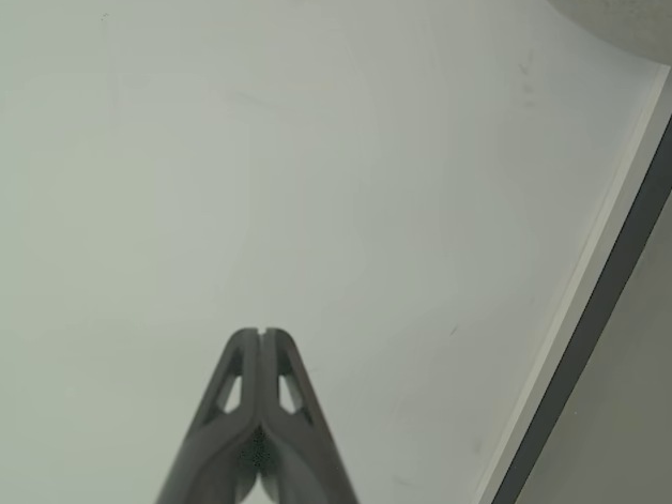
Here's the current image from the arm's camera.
The image puts the spot at pixel (31, 259) at a depth of 53.3 cm.
The spot at pixel (75, 314) appears at a camera distance of 56.7 cm.
The z-distance from the camera to the spot at pixel (671, 108) is 58.5 cm.
Seen from the camera, the spot at pixel (225, 196) lies at a depth of 54.5 cm.
